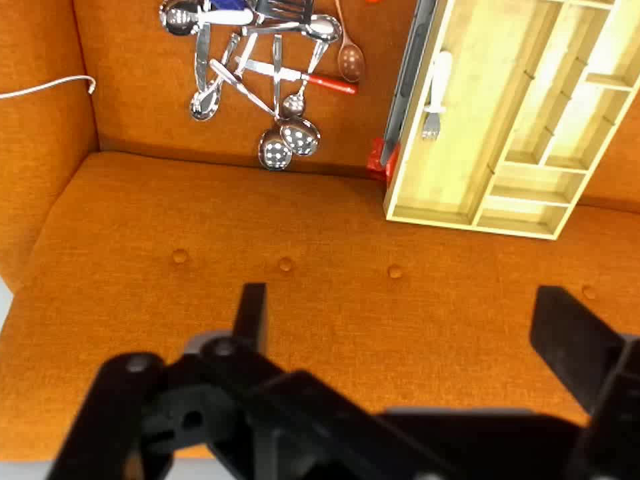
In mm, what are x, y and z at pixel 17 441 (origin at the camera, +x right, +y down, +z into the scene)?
(-391, 260, 623)

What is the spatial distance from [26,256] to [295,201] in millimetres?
501

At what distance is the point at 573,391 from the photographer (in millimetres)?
137

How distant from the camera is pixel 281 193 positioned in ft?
2.898

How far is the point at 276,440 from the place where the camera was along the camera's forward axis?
0.312ft

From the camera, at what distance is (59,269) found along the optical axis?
72.6cm

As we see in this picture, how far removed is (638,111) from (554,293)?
896mm

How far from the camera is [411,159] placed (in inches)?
30.91

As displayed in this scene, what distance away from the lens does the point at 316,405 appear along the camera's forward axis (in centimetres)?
8.8

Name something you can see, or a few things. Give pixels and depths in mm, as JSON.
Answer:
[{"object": "wooden tray", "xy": [453, 159], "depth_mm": 785}, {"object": "armrest", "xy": [11, 141], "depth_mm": 760}, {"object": "silver spoons", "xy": [205, 106], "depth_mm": 864}, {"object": "white-handled fork", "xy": [438, 83], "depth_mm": 696}, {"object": "knife", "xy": [331, 84], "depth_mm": 827}, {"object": "brown spoon", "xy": [350, 61], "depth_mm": 808}]

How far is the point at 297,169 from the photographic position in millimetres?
941

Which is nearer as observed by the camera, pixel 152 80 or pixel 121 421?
pixel 121 421

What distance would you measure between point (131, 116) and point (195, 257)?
1.036 feet

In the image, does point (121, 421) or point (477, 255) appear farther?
point (477, 255)

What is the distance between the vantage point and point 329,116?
0.874 metres

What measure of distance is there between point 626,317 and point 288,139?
2.075 feet

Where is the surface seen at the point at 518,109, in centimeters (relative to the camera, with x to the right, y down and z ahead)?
(28.6, -18.9, 71.3)

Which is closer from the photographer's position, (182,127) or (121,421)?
(121,421)
